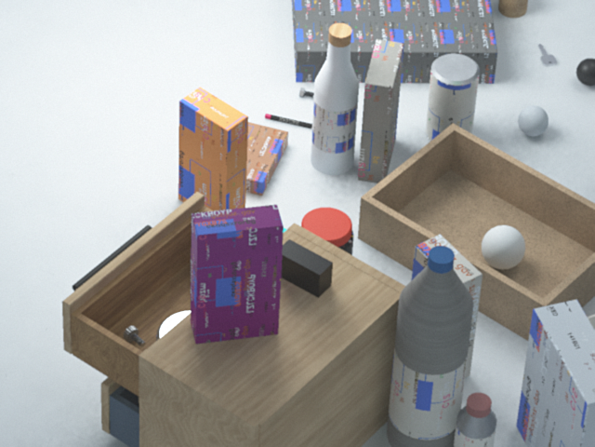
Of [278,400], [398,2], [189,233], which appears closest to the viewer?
[278,400]

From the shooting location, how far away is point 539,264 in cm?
337.2

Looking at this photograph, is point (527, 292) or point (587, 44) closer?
point (527, 292)

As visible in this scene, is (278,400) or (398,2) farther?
(398,2)

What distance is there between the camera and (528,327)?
3.26 metres

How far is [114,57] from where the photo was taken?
3652 mm

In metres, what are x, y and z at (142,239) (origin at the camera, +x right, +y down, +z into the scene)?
(-0.188, 0.020, 3.092)

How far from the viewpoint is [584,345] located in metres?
2.98

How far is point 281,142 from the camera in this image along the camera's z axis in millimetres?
3493

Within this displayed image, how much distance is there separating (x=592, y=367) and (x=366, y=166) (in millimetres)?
614

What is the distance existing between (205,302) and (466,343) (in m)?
0.33

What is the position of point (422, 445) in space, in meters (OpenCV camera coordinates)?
(0.152, 0.270, 3.097)

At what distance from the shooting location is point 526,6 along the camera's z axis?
12.310 ft

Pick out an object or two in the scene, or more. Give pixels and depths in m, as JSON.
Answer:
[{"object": "bottle", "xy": [476, 423], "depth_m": 3.057}]

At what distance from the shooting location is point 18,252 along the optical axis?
11.004 feet

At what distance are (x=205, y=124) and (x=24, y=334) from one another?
360 millimetres

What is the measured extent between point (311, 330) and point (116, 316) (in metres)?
0.27

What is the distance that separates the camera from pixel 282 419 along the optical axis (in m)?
2.90
